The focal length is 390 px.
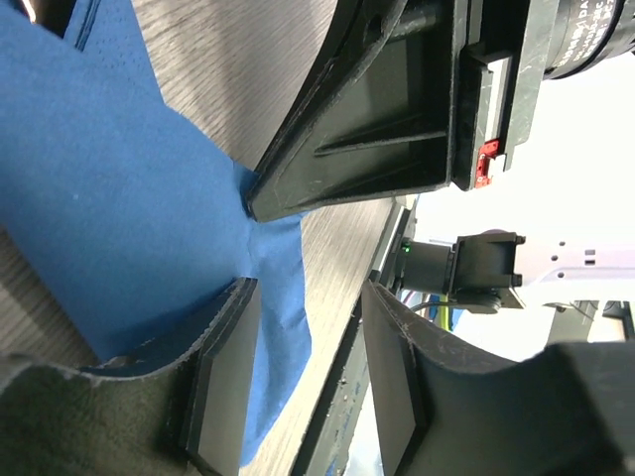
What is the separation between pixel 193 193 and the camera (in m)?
0.123

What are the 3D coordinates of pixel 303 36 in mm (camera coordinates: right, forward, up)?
(-8, 192, 101)

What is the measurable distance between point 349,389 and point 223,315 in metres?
0.303

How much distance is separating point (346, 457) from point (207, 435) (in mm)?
380

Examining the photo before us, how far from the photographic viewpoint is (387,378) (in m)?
0.088

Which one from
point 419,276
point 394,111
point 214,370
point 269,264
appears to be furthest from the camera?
point 419,276

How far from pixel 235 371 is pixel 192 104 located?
0.281 feet

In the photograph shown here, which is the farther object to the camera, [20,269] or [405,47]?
[405,47]

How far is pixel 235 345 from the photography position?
3.74 inches

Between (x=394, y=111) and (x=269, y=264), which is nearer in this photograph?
(x=394, y=111)

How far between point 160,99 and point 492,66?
99 mm

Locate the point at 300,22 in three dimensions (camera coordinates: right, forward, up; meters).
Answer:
(-0.009, 0.186, 0.105)

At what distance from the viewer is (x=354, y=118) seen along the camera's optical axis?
0.466 ft

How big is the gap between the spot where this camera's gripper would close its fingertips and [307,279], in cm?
9.2

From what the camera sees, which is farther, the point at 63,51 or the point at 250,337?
the point at 250,337

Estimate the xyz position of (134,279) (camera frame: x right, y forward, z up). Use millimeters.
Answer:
(-51, 107, -11)

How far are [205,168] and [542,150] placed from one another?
0.672m

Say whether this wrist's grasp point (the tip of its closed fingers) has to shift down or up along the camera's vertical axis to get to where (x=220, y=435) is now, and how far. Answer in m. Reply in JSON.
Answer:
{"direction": "down", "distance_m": 0.023}

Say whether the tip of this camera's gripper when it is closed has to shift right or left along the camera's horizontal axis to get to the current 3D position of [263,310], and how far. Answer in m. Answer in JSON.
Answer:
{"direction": "left", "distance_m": 0.022}

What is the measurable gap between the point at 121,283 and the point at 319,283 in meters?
0.171

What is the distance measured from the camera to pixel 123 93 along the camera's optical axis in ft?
0.309

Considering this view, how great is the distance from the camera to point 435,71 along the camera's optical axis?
5.17 inches

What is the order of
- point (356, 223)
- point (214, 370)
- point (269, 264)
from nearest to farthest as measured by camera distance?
point (214, 370) < point (269, 264) < point (356, 223)

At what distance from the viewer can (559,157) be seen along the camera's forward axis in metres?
0.644

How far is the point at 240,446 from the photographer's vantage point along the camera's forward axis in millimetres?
104

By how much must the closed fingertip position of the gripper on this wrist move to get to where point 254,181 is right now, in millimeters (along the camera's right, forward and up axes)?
(-22, 6, 41)

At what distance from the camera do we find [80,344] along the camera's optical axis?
0.101 m
